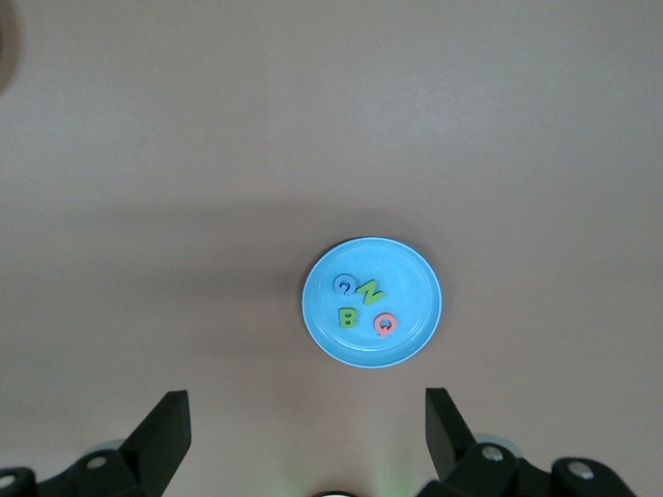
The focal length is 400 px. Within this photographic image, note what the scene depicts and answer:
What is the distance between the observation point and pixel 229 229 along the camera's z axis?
575 millimetres

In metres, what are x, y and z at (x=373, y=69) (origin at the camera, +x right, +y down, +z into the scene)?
(0.051, -0.234, 0.518)

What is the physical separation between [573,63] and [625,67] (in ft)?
0.213

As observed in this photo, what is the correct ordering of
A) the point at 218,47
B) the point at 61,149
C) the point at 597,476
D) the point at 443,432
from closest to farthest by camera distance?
the point at 597,476, the point at 443,432, the point at 218,47, the point at 61,149

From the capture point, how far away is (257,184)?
0.558 metres

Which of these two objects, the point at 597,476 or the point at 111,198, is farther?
the point at 111,198

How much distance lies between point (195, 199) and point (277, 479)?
1.588 feet

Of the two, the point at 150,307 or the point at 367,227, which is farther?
the point at 150,307

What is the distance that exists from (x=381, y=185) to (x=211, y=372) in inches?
15.33

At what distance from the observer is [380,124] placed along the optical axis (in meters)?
0.533

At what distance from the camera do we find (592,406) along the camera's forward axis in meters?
0.618

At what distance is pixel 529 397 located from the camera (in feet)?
2.030

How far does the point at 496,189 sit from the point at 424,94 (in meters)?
0.162

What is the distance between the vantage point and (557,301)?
0.581 meters

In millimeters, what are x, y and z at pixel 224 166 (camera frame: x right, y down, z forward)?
(-152, -116, 554)

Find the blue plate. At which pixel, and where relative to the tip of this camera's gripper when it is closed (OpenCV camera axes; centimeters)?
(414,269), offset (12.6, -3.2, 40.7)

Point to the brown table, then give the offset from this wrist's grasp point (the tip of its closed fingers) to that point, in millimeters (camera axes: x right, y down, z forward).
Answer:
[156, 156], offset (-235, -190, 390)

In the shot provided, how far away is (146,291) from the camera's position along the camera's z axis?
1.975ft

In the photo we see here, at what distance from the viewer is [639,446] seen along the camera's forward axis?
2.070ft
